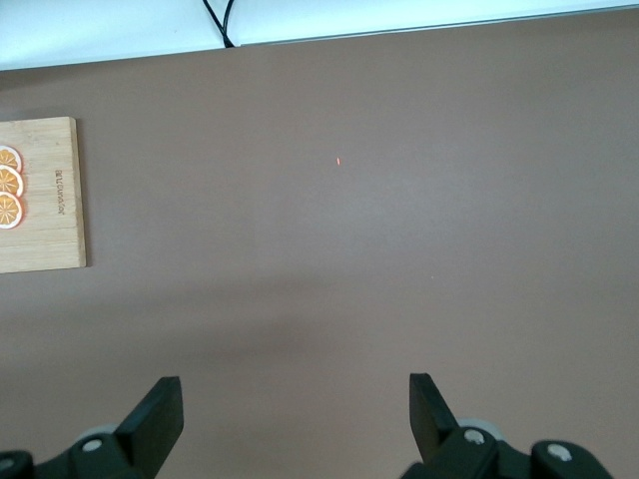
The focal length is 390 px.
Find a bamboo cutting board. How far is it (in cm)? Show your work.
Location: (47, 239)
Opposite edges: (32, 120), (43, 269)
Size in the image = √((43 - 32)² + (269 - 120)²) = 149 px
Physical size ≈ 23.6 cm
Depth = focal length · physical size / size in the image = 390 · 23.6 / 149 = 61.8 cm
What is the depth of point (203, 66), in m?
0.604
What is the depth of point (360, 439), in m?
0.607
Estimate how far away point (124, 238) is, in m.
0.616
